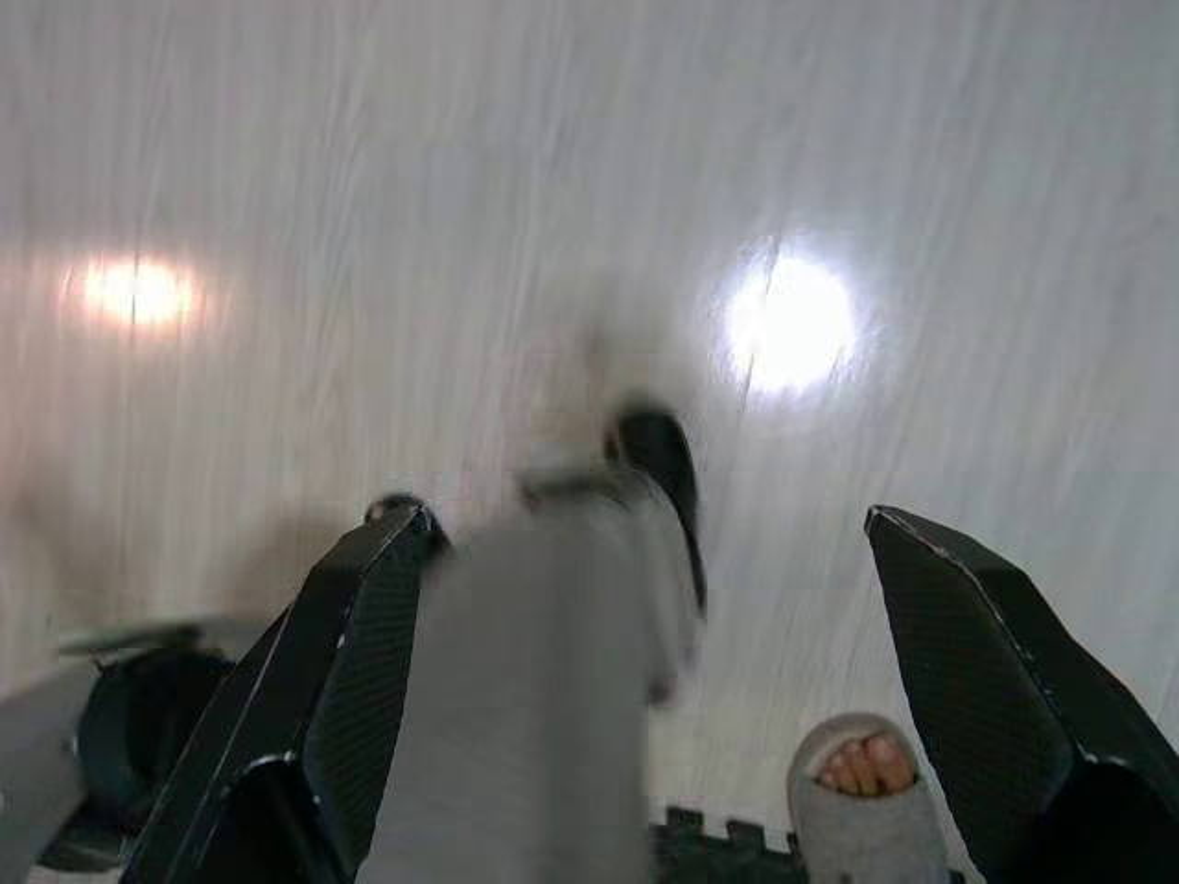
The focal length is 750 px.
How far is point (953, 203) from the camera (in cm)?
59.2
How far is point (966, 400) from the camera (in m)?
0.623
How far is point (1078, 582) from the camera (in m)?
0.632
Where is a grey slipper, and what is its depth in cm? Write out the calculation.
Location: (853, 838)
Endpoints: (795, 825), (927, 790)
Span in pixels = sqrt((927 - 795)**2 + (825 - 790)**2) = 137 px
Actual span ~ 11.5 cm
Depth = focal length * actual span / span in pixels = 750 * 11.5 / 137 = 63.0 cm
